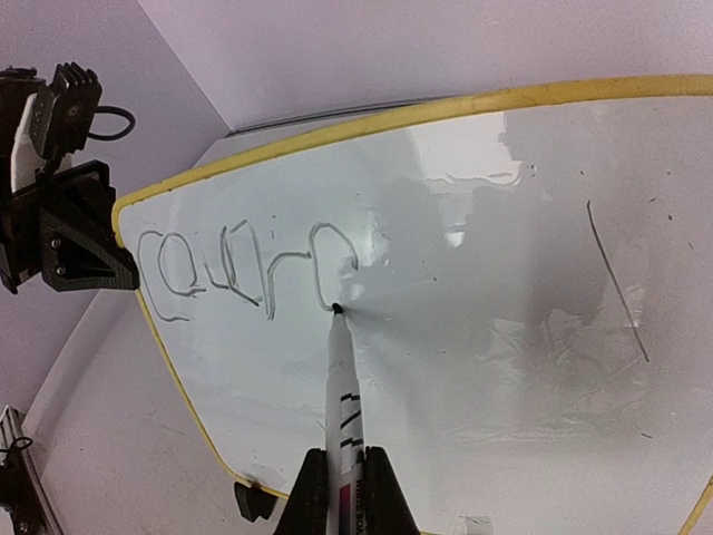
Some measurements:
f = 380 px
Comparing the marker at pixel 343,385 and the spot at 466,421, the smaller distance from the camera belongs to the marker at pixel 343,385.
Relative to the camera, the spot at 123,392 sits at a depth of 40.1 centimetres.
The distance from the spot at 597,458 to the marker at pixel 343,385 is 10.9 centimetres.
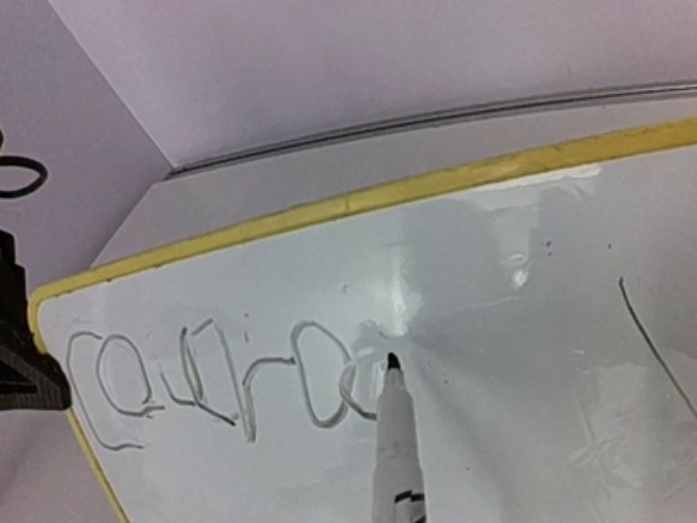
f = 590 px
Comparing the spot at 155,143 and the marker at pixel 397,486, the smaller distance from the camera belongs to the marker at pixel 397,486.
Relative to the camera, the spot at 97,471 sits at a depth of 23.8 centimetres.
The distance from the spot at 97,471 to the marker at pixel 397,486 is 18.5 centimetres.
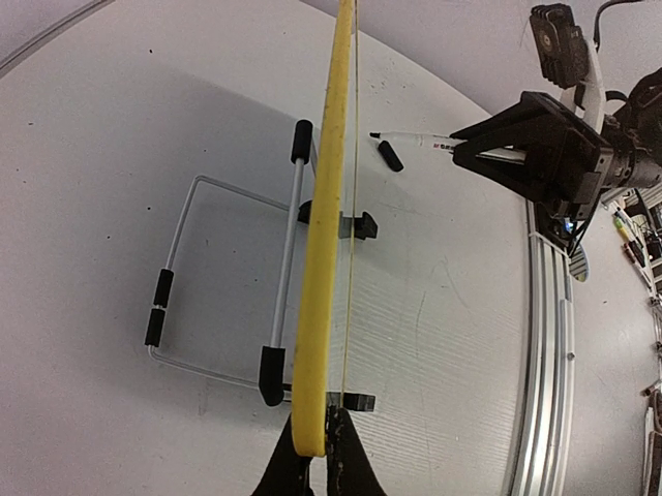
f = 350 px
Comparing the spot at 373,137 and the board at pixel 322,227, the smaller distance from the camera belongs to the board at pixel 322,227.
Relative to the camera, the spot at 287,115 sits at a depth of 37.6 centimetres.
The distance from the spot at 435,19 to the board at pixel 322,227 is 61.6 centimetres.
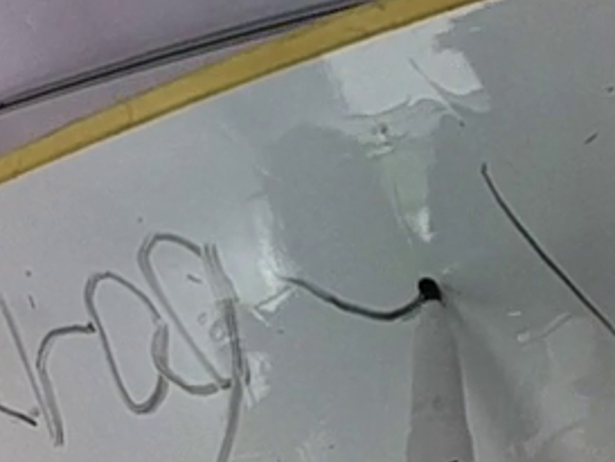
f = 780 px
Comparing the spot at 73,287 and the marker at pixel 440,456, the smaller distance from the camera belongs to the marker at pixel 440,456.
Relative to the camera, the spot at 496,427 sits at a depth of 14.9 centimetres.
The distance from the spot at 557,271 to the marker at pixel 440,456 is 4.4 centimetres.
